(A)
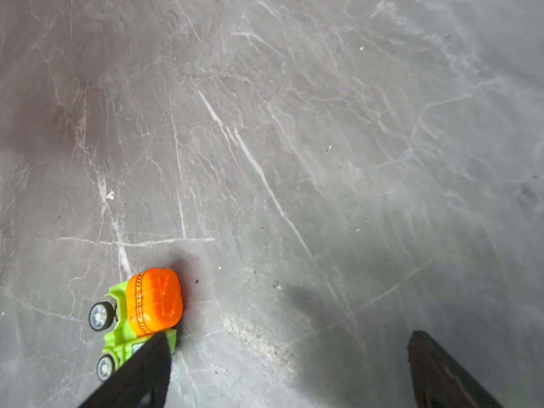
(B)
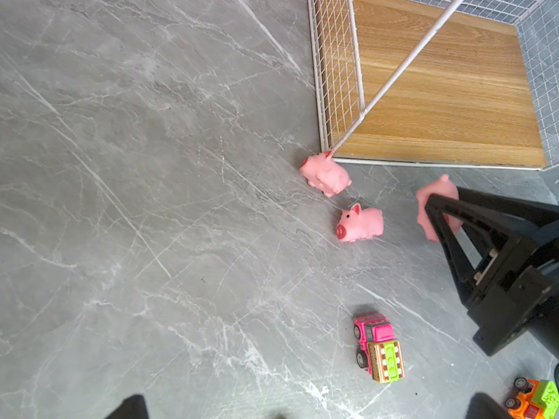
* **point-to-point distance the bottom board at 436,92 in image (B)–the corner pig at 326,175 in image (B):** 7in
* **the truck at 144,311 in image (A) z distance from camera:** 6in
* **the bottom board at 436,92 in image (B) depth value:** 14in
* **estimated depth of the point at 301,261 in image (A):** 6in
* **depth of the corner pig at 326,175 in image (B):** 11in
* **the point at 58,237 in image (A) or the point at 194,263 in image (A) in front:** The point at 194,263 in image (A)
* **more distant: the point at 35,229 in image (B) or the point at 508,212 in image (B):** The point at 35,229 in image (B)
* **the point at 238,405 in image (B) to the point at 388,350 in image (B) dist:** 5in
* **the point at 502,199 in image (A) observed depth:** 4in
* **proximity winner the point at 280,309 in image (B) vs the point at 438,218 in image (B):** The point at 438,218 in image (B)
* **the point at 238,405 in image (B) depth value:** 10in
